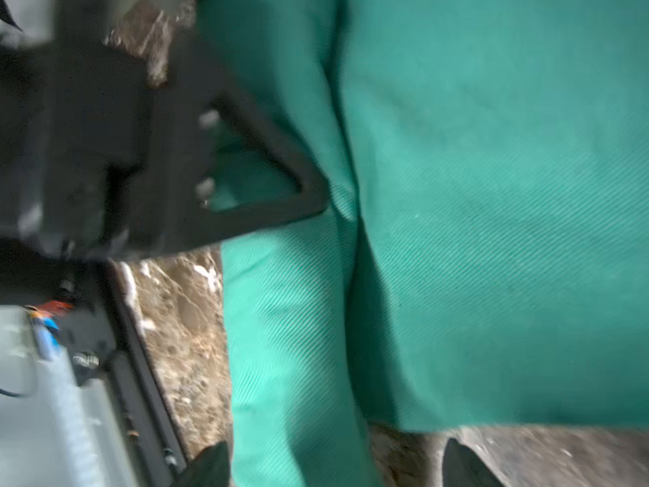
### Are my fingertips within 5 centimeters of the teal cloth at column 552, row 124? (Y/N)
N

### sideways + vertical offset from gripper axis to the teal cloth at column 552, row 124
7.3 centimeters right, then 7.7 centimeters up

